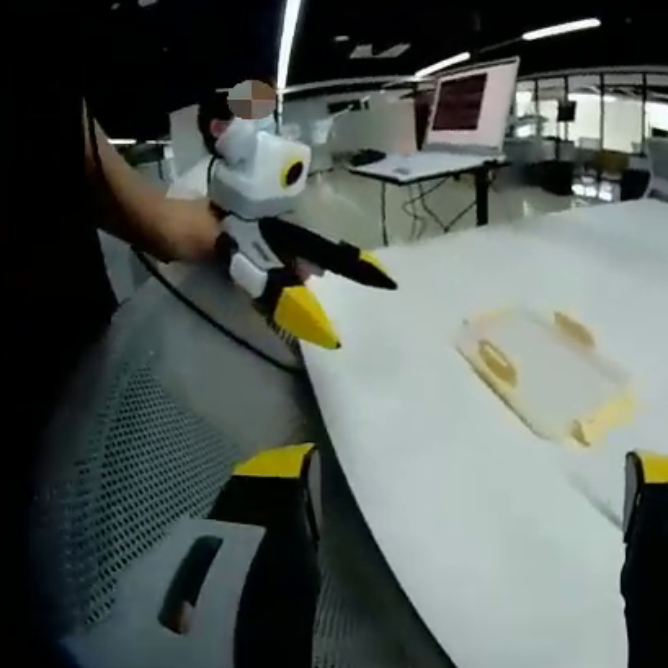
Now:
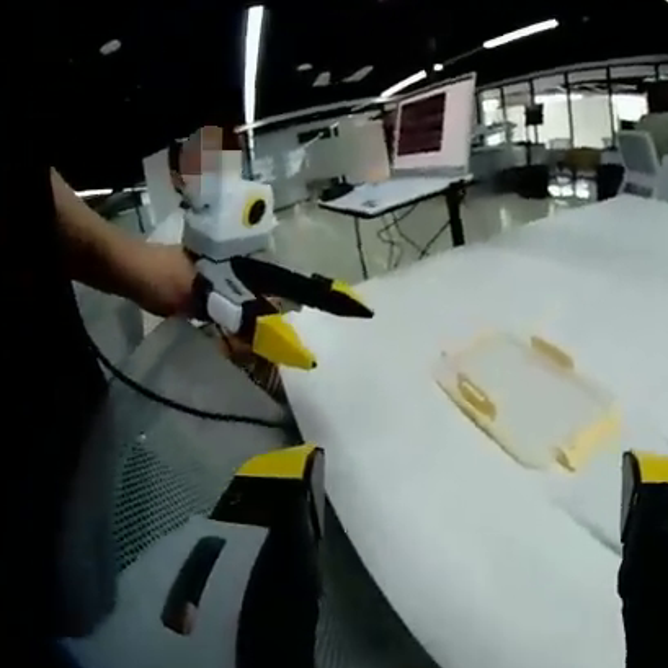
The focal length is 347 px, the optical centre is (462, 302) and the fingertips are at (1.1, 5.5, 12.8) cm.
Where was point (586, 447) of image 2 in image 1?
[604, 422]
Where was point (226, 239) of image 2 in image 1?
[259, 198]
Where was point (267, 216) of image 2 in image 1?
[302, 178]
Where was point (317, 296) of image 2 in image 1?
[343, 263]
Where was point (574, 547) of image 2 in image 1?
[582, 526]
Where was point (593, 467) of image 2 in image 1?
[608, 443]
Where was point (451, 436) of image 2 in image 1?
[467, 402]
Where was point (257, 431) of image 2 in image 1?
[267, 371]
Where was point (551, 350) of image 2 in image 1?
[574, 327]
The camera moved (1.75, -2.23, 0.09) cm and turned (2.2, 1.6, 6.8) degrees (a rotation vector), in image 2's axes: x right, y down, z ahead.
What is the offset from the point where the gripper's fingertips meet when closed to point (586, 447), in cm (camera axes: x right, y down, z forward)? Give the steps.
Match in image 1: (604, 422)
Lens distortion: too large to triangulate
Depth by eye: about 25.6 cm
Right of the camera: about 10.3 cm
Down from the camera: about 12.0 cm
Offset = (right, down, depth) - fingertips = (10.3, 12.0, 25.6) - (1.1, 5.5, 12.8) = (9.2, 6.5, 12.8) cm
Would the fingertips close on that exact spot? no
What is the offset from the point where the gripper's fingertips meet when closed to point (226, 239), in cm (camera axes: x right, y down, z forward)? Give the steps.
Match in image 1: (259, 198)
Lens distortion: too large to triangulate
Depth by eye: about 22.8 cm
Right of the camera: about -18.9 cm
Down from the camera: about -5.1 cm
Offset = (right, down, depth) - fingertips = (-18.9, -5.1, 22.8) - (1.1, 5.5, 12.8) = (-20.0, -10.6, 10.0) cm
Would the fingertips close on that exact spot? no
